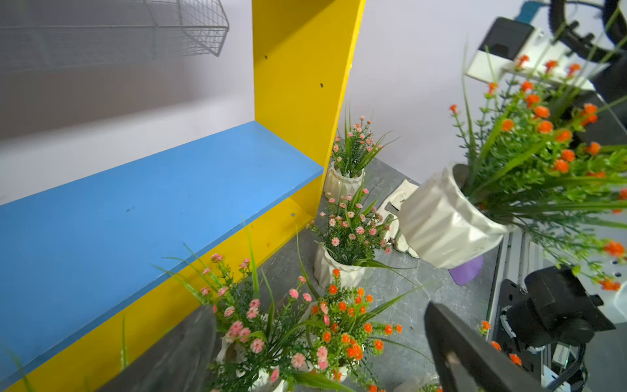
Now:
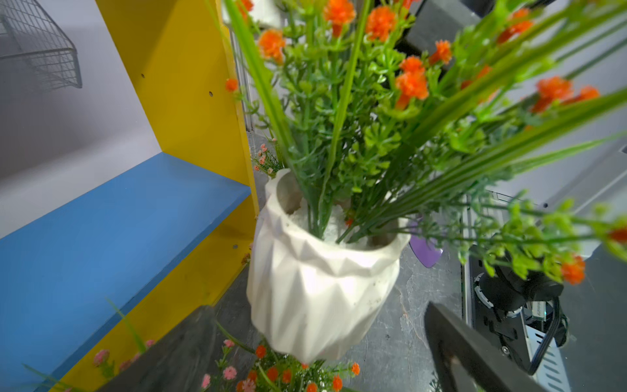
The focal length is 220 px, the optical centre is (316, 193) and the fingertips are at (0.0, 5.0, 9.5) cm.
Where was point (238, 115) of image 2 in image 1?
[338, 107]
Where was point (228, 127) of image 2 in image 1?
[325, 116]
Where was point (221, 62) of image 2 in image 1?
[343, 63]
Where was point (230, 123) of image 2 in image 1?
[329, 113]
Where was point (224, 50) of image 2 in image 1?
[348, 53]
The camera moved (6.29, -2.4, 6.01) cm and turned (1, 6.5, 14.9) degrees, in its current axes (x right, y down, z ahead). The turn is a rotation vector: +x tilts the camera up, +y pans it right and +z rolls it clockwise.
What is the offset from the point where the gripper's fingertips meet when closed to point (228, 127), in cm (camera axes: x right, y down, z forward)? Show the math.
In image 1: (325, 116)
Lens distortion: small
Corrected for the turn = (325, 116) rotated by (-1, -6.5, -14.9) degrees = (281, 123)
Disparity in x = 281 - 228 = 53 px
Pixels from centre = 281 - 316 = -35 px
Depth = (focal length * move right - pixels from centre * move ahead) / disparity = (220 * 6.29 - (-35) * 6.01) / 53 = (1383.8 - (-210.35)) / 53 = 1594.15 / 53 = 30.1 cm
Right of the camera: about -11.9 cm
Down from the camera: about -8.3 cm
From the fingertips = (right, down, depth) - fingertips = (-11.9, -8.3, 30.1) - (0.0, 5.0, 9.5) = (-11.9, -13.3, 20.6) cm
Would the fingertips close on that exact spot? no
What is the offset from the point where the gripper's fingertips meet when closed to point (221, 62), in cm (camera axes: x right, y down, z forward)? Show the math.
In image 1: (343, 63)
Lens distortion: small
Corrected for the turn = (343, 63) rotated by (-1, -6.5, -14.9) degrees = (285, 69)
Disparity in x = 285 - 221 = 64 px
Pixels from centre = 285 - 316 = -31 px
Depth = (focal length * move right - pixels from centre * move ahead) / disparity = (220 * 6.29 - (-31) * 6.01) / 64 = (1383.8 - (-186.31)) / 64 = 1570.11 / 64 = 24.5 cm
Right of the camera: about -10.6 cm
Down from the camera: about -13.6 cm
From the fingertips = (right, down, depth) - fingertips = (-10.6, -13.6, 24.5) - (0.0, 5.0, 9.5) = (-10.6, -18.6, 15.0) cm
Would the fingertips close on that exact spot? no
